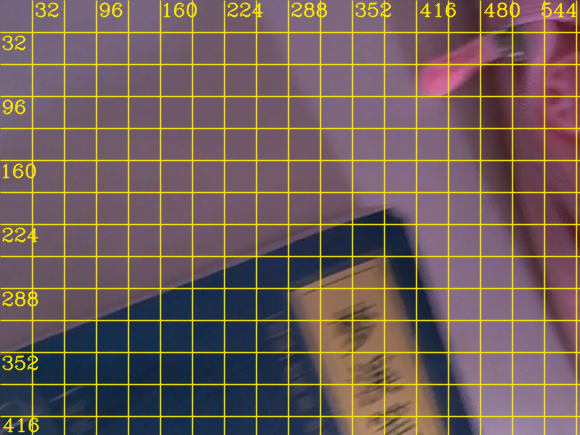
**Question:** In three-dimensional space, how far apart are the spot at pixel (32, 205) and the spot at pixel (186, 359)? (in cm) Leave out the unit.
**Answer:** 6.0

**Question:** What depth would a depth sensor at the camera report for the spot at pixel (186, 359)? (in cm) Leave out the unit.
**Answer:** 16.9

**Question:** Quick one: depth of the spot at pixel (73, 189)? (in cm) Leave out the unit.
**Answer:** 17.3

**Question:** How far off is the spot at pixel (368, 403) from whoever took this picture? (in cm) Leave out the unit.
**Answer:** 18.3

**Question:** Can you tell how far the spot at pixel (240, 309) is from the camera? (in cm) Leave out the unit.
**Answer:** 17.6

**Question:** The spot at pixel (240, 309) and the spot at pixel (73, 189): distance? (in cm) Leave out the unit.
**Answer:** 5.9

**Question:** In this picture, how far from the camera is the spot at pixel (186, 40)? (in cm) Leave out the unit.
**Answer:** 18.9

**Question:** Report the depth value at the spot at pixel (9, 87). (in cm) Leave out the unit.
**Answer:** 17.0

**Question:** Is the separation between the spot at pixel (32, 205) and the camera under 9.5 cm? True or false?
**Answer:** false

